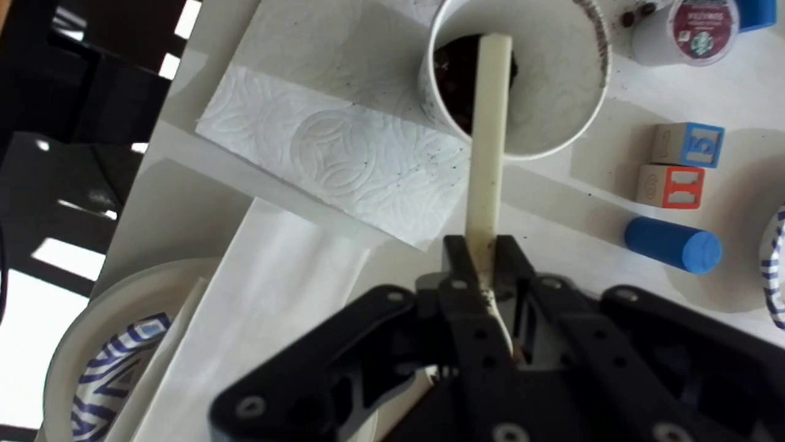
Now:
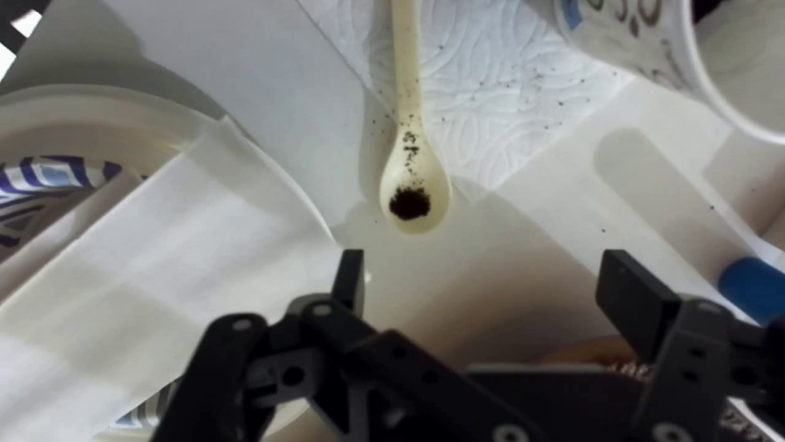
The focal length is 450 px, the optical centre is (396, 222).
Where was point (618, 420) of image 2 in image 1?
on the gripper
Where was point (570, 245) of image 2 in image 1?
hidden
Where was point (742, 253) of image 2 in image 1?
[630, 216]
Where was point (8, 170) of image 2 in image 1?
[120, 337]
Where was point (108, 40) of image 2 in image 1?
[159, 235]
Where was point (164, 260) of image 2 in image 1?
[233, 363]
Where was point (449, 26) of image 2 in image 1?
[364, 149]
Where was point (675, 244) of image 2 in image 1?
[580, 228]
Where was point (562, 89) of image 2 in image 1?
[451, 158]
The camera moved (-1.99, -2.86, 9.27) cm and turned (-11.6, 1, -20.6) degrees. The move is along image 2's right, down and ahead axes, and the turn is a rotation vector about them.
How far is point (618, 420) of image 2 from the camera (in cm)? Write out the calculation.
Match in image 1: it moves with the camera, so can't triangulate
Estimated depth: about 8.2 cm
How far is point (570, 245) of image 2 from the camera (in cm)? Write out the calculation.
Match in image 1: hidden, so can't triangulate
Estimated depth: about 25.0 cm
